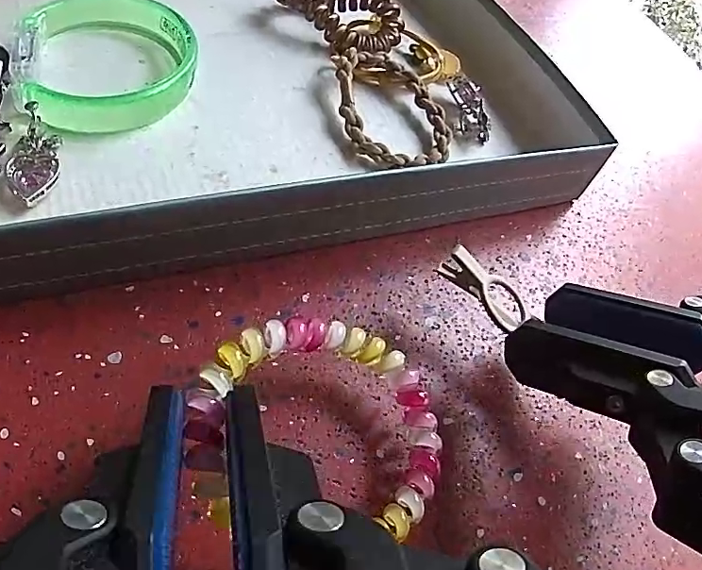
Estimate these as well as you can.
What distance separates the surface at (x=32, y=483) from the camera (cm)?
12.3
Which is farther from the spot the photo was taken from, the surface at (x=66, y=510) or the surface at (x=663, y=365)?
surface at (x=663, y=365)
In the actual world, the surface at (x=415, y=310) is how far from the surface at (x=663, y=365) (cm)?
8.5
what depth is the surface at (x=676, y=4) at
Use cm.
376.0
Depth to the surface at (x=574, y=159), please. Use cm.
21.2
